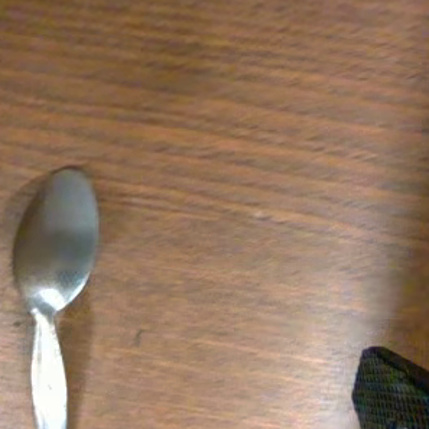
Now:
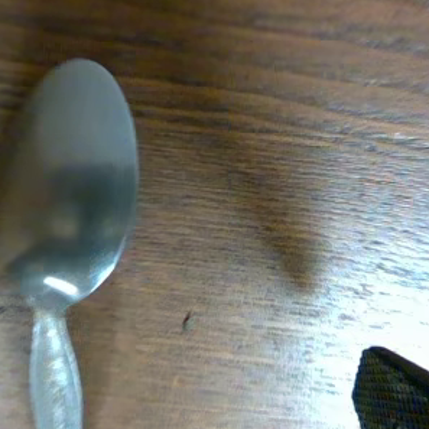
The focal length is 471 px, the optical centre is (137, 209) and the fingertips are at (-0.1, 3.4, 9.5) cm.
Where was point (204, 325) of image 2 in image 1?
[150, 340]
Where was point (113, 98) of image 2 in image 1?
[86, 191]
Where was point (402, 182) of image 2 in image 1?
[267, 244]
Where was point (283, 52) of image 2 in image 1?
[183, 166]
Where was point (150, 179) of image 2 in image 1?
[110, 238]
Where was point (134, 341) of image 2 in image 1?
[103, 350]
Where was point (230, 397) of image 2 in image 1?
[172, 398]
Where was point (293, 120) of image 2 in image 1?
[193, 204]
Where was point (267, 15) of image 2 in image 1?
[172, 146]
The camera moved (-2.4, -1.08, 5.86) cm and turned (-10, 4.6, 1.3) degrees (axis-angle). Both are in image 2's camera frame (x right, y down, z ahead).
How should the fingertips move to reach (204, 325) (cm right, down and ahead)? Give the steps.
In image 1: (150, 340)
Lens distortion: small
Without the rotation = (150, 340) rotated by (10, -4.6, -1.3) degrees = (114, 255)
Parallax in x = 114 - 204 = -90 px
Pixels from centre = 114 - 137 = -23 px
Depth = (focal length * move right - pixels from centre * move ahead) / parallax = (471 * (-2.4) - (-23) * 5.86) / (-90) = (-1130.4 - (-134.78)) / (-90) = -995.62 / (-90) = 11.1 cm
Right of the camera = (x - centre x) * depth / focal length = (204 - 137) * 11.1 / 471 = 1.6 cm
Down from the camera = (y - centre y) * depth / focal length = (325 - 209) * 11.1 / 471 = 2.7 cm
Offset = (right, down, depth) - fingertips = (1.6, 2.7, 11.1) - (-0.1, 3.4, 9.5) = (1.7, -0.7, 1.6) cm
Between the fingers? no
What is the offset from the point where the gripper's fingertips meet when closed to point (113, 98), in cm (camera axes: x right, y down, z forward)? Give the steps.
In image 1: (86, 191)
Lens distortion: small
Without the rotation = (86, 191) rotated by (10, -4.6, -1.3) degrees = (44, 108)
Parallax in x = 44 - 113 = -69 px
Pixels from centre = 44 - 137 = -93 px
Depth = (focal length * move right - pixels from centre * move ahead) / parallax = (471 * (-2.4) - (-93) * 5.86) / (-69) = (-1130.4 - (-544.98)) / (-69) = -585.42 / (-69) = 8.5 cm
Right of the camera = (x - centre x) * depth / focal length = (113 - 137) * 8.5 / 471 = -0.4 cm
Down from the camera = (y - centre y) * depth / focal length = (98 - 209) * 8.5 / 471 = -2.0 cm
Offset = (right, down, depth) - fingertips = (-0.4, -2.0, 8.5) - (-0.1, 3.4, 9.5) = (-0.3, -5.4, -1.0) cm
Between the fingers? no
